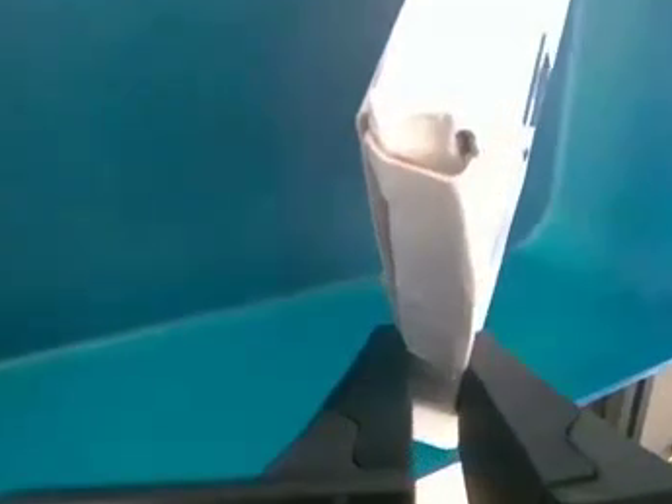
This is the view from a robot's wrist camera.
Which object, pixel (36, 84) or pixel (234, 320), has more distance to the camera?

pixel (234, 320)

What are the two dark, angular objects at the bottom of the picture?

They appear to be the fingers of a gripper.

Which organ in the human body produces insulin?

The pancreas

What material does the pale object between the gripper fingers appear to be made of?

Paper or thin cardboard

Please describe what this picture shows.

A dark two-fingered gripper is positioned around a white, box-like object with a folded end, in front of smooth blue-green surfaces.

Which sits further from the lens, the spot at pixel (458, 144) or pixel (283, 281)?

pixel (283, 281)

